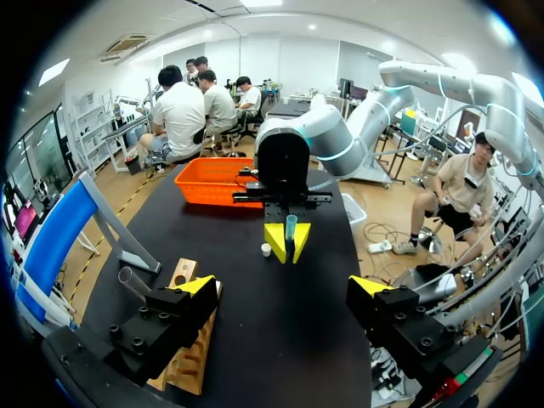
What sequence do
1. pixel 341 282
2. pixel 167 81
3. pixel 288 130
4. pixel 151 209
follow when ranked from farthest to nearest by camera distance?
pixel 167 81 > pixel 151 209 > pixel 341 282 > pixel 288 130

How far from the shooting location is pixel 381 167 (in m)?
2.27

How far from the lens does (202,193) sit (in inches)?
18.96

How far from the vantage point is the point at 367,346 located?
0.25 metres

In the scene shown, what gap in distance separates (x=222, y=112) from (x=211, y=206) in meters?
1.87

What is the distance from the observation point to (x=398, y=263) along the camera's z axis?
123.6cm

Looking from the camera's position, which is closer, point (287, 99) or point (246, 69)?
point (287, 99)

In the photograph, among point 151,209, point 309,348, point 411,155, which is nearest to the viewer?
point 309,348

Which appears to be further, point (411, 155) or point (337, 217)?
point (411, 155)

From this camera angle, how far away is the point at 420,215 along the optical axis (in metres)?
1.16

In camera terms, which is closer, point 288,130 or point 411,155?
point 288,130

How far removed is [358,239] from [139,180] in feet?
9.37

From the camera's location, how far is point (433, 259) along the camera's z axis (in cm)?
124.8

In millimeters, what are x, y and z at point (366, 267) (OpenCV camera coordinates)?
(654, 415, 1225)

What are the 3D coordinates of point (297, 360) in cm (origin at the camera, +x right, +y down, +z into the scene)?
(3.0, 25.9, 23.7)

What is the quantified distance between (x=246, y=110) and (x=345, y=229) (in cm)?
245.5

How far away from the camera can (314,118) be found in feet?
1.00

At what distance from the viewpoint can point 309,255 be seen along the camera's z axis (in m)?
0.41

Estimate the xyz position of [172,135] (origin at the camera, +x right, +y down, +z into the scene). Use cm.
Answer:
(-90.0, -64.6, 121.0)

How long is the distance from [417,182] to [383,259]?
1.91 meters

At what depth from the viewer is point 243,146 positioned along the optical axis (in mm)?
2670

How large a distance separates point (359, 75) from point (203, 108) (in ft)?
15.46

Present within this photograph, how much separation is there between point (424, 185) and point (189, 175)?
317.5 centimetres
